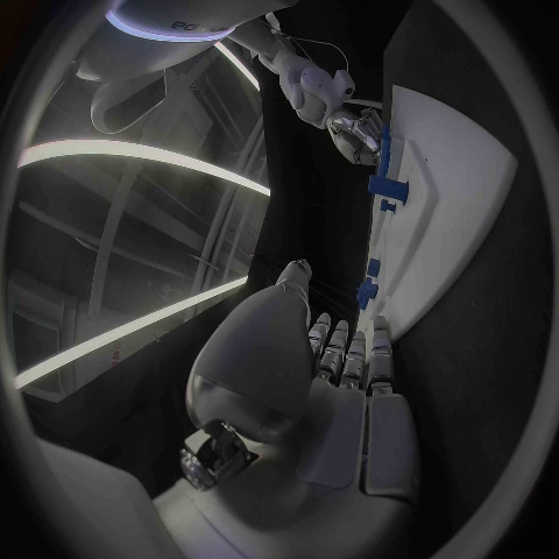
**What's the depth of the point at (x=142, y=275) in this frame?
A: 10.6 feet
B: 5.4 feet**
B

**Ranking the point at (x=407, y=246) and the point at (x=209, y=221) by distance from the camera, which comes out farther?
A: the point at (x=407, y=246)
B: the point at (x=209, y=221)**
B

**Find the distance between the point at (x=235, y=189) and the point at (x=142, y=275).
A: 5.9 feet
B: 12.0 feet**
A

**Estimate depth: the point at (x=315, y=292).
A: 4.2 feet
B: 15.5 feet
C: 8.1 feet**
A

**What's the z-distance of the point at (x=169, y=211) from the camera?
A: 3.8 feet
B: 5.9 feet**
B

